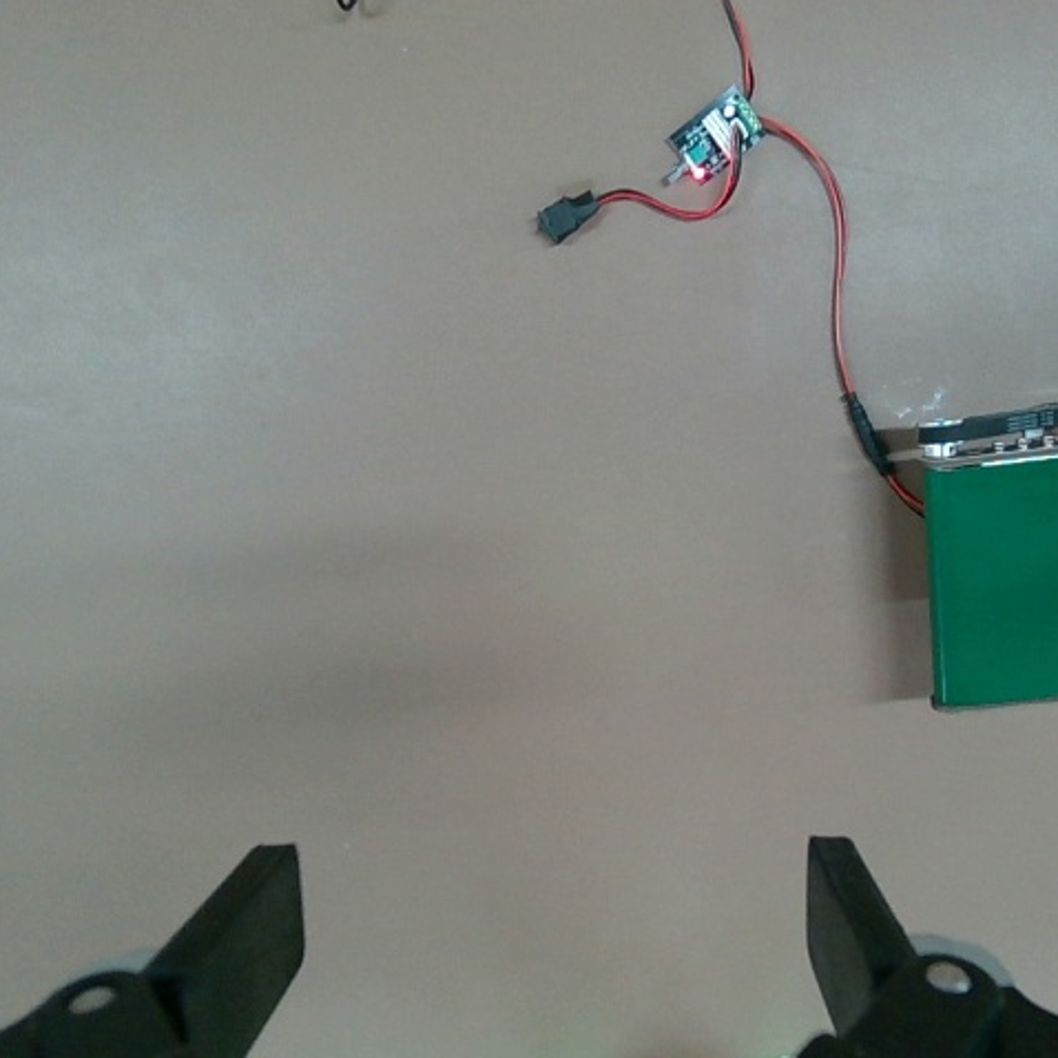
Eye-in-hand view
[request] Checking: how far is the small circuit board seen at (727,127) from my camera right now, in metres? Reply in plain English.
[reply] The range from the camera to the small circuit board seen at (727,127) is 0.516 metres.
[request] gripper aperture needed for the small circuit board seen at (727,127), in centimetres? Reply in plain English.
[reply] A grasp on the small circuit board seen at (727,127) requires a jaw opening of about 3.4 centimetres.
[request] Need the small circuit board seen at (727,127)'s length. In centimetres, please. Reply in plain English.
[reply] Physically, the small circuit board seen at (727,127) is about 6.3 centimetres in length.
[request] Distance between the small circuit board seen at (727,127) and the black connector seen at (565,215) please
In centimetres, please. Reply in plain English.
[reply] As the crow flies, the small circuit board seen at (727,127) to the black connector seen at (565,215) is 11.1 centimetres.
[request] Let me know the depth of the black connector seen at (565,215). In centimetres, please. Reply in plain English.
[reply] Measured from the camera, the black connector seen at (565,215) is 52.6 centimetres away.
